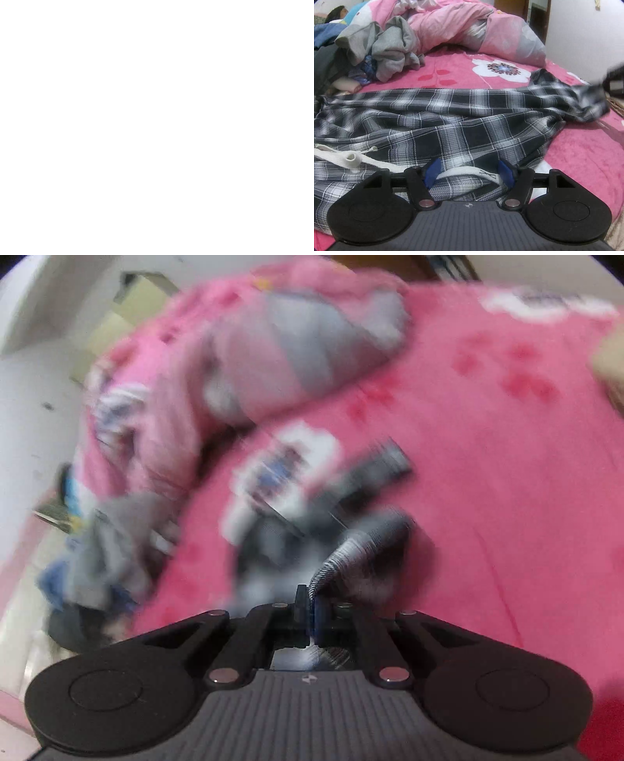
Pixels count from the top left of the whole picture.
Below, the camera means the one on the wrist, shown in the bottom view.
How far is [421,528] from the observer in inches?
7.90

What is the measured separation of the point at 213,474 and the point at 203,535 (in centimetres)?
21.5

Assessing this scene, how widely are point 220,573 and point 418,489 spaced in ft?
0.917

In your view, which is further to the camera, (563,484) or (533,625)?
(563,484)

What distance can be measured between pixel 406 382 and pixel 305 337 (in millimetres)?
163

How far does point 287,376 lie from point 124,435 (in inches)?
21.34

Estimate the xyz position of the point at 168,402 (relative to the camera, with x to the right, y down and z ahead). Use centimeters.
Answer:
(-30.9, -25.8, 52.8)

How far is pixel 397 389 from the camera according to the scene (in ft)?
1.123

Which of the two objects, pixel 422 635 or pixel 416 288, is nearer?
pixel 422 635

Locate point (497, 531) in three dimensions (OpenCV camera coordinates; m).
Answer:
(0.115, 0.005, 0.156)

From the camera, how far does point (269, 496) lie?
399 mm

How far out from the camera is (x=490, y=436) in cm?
20.0

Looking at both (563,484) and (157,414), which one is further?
(157,414)

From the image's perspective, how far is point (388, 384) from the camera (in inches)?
14.31

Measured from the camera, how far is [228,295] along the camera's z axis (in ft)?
2.109

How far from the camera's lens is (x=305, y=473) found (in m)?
0.366

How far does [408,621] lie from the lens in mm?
79
